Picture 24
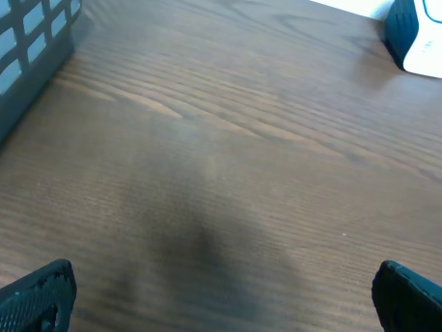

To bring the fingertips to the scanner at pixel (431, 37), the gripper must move 26.2 centimetres to the right, 4.8 centimetres up and 34.9 centimetres forward.
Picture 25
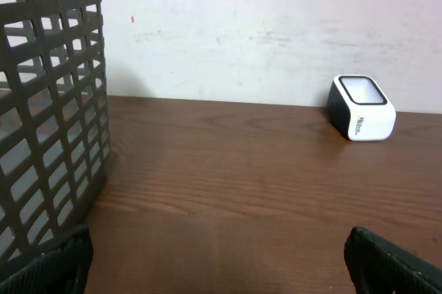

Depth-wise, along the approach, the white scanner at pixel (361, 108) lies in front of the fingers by 36.8 centimetres.
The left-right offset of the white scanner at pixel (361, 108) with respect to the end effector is 25.0 centimetres to the right.
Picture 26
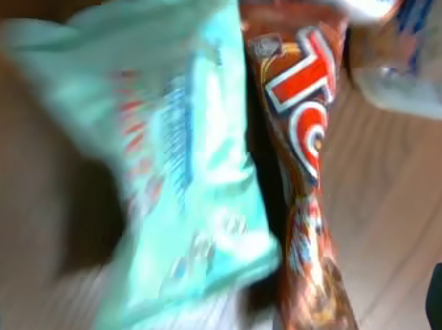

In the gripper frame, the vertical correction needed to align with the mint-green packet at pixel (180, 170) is 0.6 centimetres up.
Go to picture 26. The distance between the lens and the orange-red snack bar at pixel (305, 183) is 17.5 centimetres.
